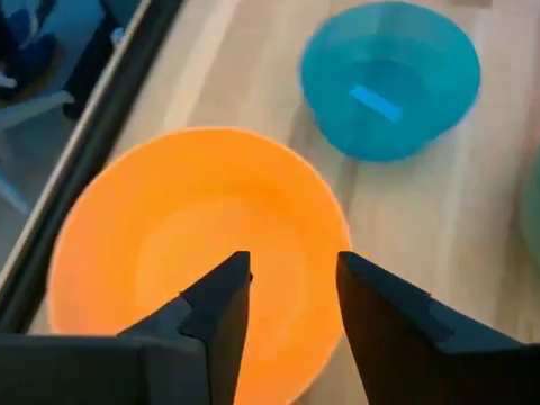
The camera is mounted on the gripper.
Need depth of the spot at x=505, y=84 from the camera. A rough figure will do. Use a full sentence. The distance between the lens and the spot at x=505, y=84 is 282mm.
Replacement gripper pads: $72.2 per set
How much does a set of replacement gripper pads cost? A set of replacement gripper pads costs $72.2.
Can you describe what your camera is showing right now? I'm looking down past the two dark fingers of my gripper at a light wooden surface with some bowl-like containers on it. A round one is closest to my gripper, another sits farther back, and part of a greenish object shows at the right edge. At the upper left, beyond a dark edge, there is a dim area that looks like the floor.
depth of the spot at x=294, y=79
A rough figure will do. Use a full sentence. The camera sees the spot at x=294, y=79 at a depth of 312mm.
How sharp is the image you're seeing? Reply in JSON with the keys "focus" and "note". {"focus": "soft", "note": "The picture is somewhat blurry and lacks fine detail."}
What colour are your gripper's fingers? They are black or very dark grey.
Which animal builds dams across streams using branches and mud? Beavers build dams across streams using branches and mud.
